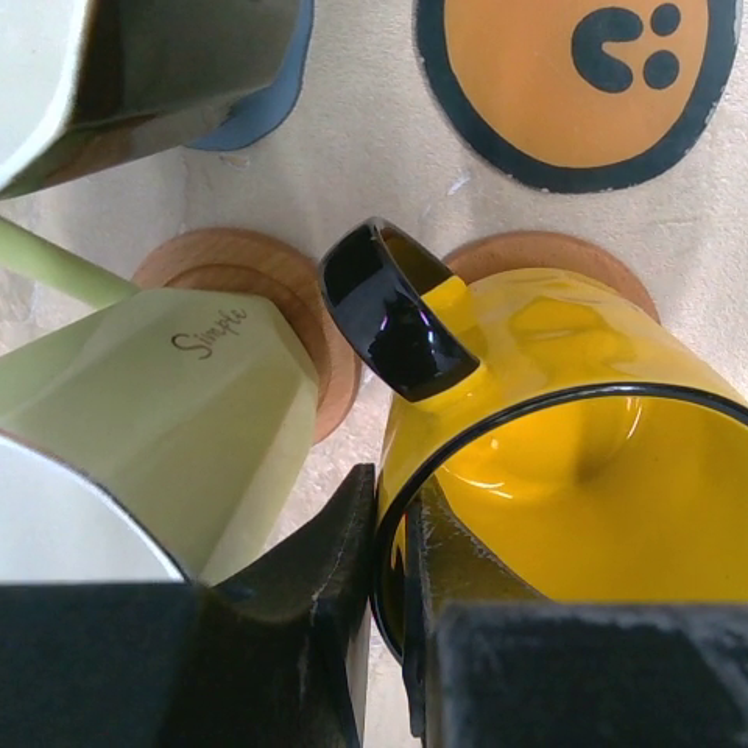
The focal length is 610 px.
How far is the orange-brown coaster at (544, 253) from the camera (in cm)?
19.6
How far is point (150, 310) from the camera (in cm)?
15.9
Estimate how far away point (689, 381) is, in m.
0.11
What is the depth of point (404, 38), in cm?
17.4
